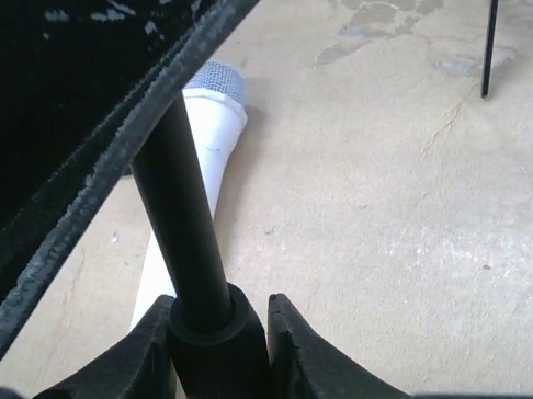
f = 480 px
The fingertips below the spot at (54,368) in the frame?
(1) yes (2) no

2

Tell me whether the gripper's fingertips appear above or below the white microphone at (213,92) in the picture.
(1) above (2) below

2

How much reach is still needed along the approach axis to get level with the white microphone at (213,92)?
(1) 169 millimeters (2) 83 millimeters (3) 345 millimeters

1

